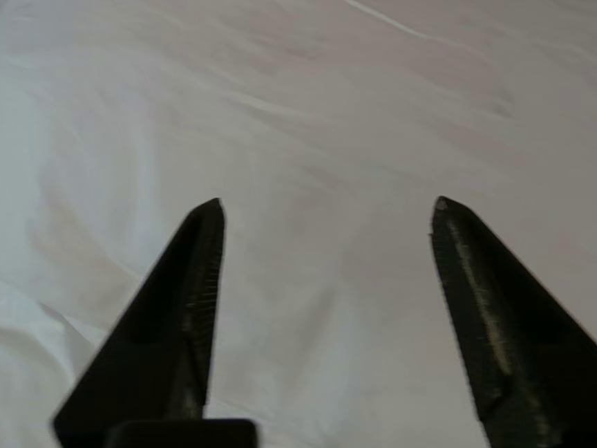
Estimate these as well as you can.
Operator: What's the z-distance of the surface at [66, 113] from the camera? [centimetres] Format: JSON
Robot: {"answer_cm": 25.1}
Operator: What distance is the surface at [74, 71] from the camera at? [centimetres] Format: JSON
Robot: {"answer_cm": 25.1}
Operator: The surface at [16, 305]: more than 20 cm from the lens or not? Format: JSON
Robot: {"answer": true}
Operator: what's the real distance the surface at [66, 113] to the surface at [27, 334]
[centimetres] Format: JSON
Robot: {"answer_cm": 23.2}
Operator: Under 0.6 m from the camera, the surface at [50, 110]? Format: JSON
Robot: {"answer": true}
